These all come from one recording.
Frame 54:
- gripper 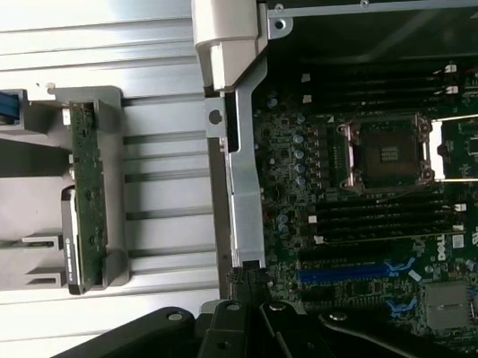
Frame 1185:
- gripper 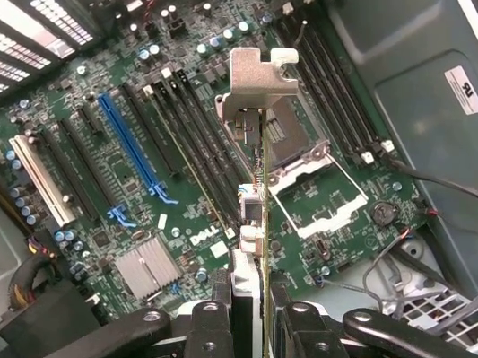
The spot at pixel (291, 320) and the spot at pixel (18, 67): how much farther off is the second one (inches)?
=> 6.4
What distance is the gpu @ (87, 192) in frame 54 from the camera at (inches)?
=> 11.9
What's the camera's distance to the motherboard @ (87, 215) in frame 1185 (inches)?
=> 11.9
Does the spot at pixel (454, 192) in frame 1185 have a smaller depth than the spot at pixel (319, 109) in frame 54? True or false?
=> True
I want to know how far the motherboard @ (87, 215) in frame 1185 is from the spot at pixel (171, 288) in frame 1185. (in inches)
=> 3.9
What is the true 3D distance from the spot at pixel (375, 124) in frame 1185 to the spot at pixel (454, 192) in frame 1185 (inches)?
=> 3.3
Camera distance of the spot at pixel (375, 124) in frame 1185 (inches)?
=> 12.6
